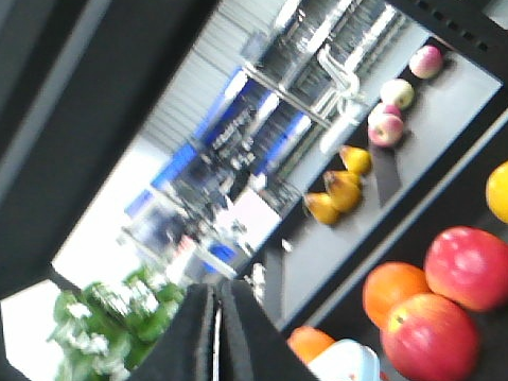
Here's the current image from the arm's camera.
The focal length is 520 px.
(1) How far left or right of the fingertips is the basket at (345, 379)?
Solution: Estimate: 124 mm to the right.
(2) What is the depth value of the basket at (345, 379)?
Solution: Depth: 490 mm.
